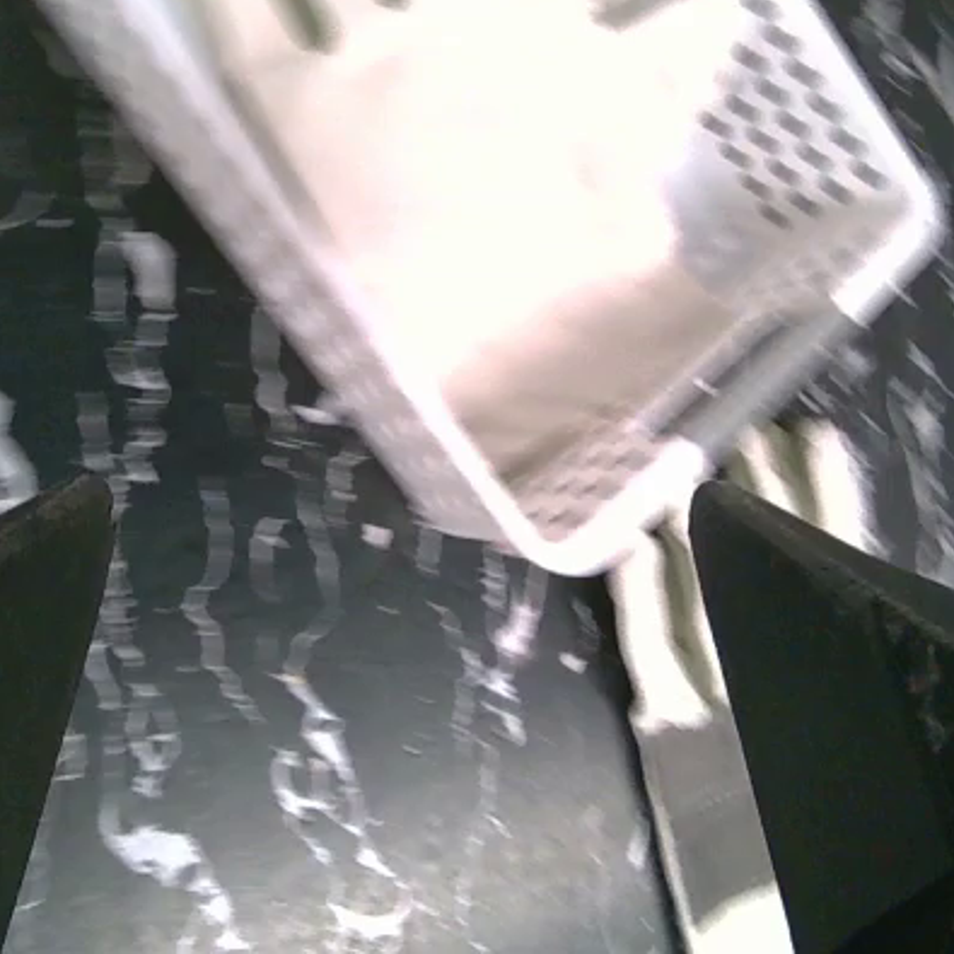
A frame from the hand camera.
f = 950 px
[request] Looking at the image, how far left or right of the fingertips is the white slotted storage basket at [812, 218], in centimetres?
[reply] 16.1 to the right
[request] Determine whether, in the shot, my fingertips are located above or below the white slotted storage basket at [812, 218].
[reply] below
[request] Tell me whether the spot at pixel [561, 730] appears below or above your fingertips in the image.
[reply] below
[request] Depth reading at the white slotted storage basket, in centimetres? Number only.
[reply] 37.3
